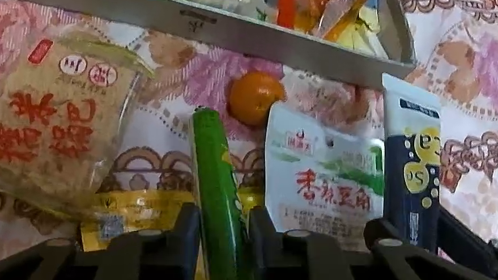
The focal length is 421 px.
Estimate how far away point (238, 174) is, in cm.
23.5
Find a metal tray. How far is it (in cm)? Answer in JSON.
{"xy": [164, 15], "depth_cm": 26.3}
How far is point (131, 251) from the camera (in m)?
0.090
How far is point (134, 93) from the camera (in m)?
0.229
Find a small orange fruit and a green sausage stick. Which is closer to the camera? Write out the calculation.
Small orange fruit: pixel (257, 90), depth ≈ 25.4 cm
Green sausage stick: pixel (217, 191), depth ≈ 14.1 cm
Compare the depths: 14.1 < 25.4
Closer to the camera: green sausage stick
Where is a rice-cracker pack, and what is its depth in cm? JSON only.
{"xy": [50, 128], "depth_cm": 19.3}
